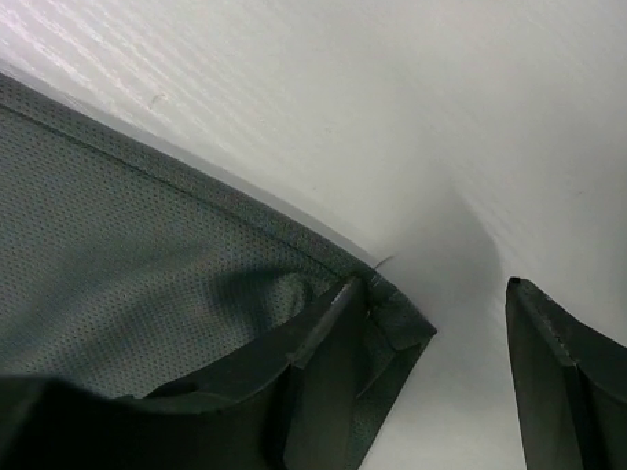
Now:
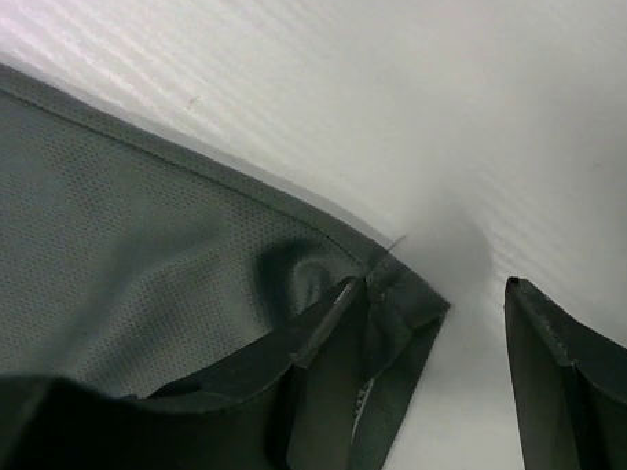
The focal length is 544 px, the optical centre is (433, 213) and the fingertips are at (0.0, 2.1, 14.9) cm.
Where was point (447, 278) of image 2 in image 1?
[435, 300]
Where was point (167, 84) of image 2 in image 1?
[127, 78]
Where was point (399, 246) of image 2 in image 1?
[386, 265]
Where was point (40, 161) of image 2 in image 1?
out of view
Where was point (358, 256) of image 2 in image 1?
[343, 274]
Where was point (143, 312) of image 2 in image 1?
[97, 327]
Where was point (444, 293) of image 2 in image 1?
[430, 317]
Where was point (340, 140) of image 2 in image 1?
[322, 152]
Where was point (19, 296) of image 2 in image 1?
out of view
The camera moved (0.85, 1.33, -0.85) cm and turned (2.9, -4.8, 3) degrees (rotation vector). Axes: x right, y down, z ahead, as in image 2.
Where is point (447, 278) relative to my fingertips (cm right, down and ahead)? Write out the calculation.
Same point in image 1: (435, 300)
Lens distortion: small
Corrected for the turn = (435, 300) rotated by (-2.9, 4.8, -3) degrees = (486, 327)
Parallax in y = 327 - 278 = 49 px
Pixels from centre = 327 - 213 = 114 px
Depth = (focal length * move down - pixels from centre * move ahead) / parallax = (544 * 1.33 - 114 * (-0.85)) / 49 = (723.52 - (-96.9)) / 49 = 820.42 / 49 = 16.7 cm
Right of the camera = (x - centre x) * depth / focal length = (447 - 433) * 16.7 / 544 = 0.4 cm
Down from the camera = (y - centre y) * depth / focal length = (278 - 213) * 16.7 / 544 = 2.0 cm
Offset = (right, down, depth) - fingertips = (0.4, 2.0, 16.7) - (0.0, 2.1, 14.9) = (0.4, -0.1, 1.8) cm
Is that point where the fingertips would close? maybe
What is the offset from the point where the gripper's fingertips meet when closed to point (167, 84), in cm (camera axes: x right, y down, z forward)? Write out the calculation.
Same point in image 1: (127, 78)
Lens distortion: small
Corrected for the turn = (127, 78) rotated by (-2.9, 4.8, -3) degrees = (182, 126)
Parallax in y = 126 - 84 = 42 px
Pixels from centre = 126 - 213 = -87 px
Depth = (focal length * move down - pixels from centre * move ahead) / parallax = (544 * 1.33 - (-87) * (-0.85)) / 42 = (723.52 - 73.95) / 42 = 649.57 / 42 = 15.5 cm
Right of the camera = (x - centre x) * depth / focal length = (167 - 433) * 15.5 / 544 = -7.6 cm
Down from the camera = (y - centre y) * depth / focal length = (84 - 213) * 15.5 / 544 = -3.7 cm
Offset = (right, down, depth) - fingertips = (-7.6, -3.7, 15.5) - (0.0, 2.1, 14.9) = (-7.6, -5.8, 0.6) cm
Is that point where the fingertips would close? no
